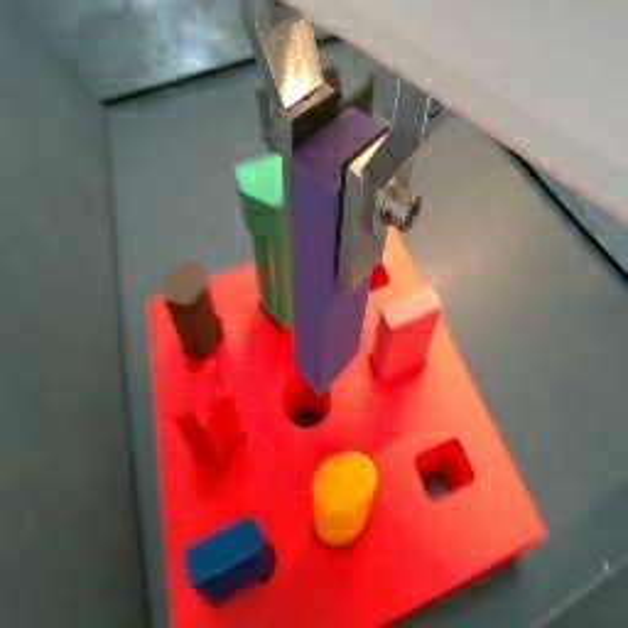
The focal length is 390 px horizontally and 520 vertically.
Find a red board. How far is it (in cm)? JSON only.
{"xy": [415, 548], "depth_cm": 23.7}
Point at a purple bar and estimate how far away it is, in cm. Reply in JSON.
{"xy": [327, 315], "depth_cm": 15.7}
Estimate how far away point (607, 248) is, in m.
0.41
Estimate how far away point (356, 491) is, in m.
0.20
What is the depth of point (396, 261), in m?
0.34
